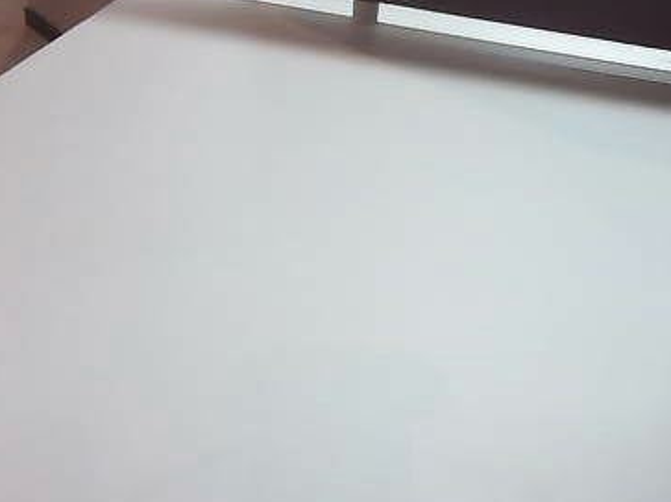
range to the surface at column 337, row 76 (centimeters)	65.2
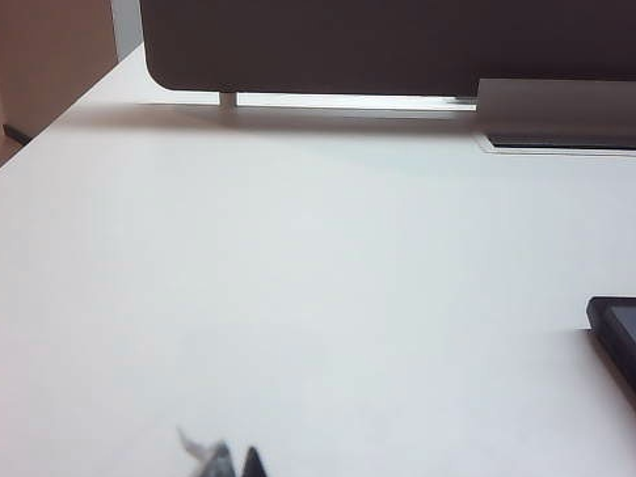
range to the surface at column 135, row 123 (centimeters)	72.0
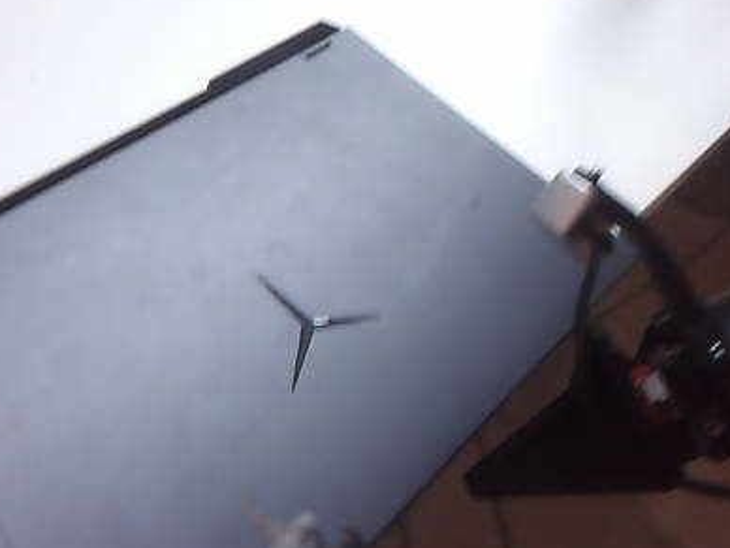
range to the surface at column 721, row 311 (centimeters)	33.1
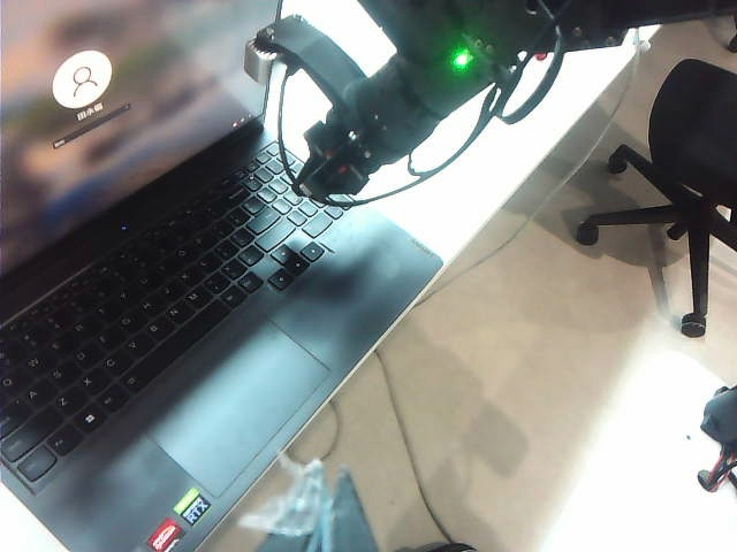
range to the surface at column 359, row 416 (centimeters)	119.2
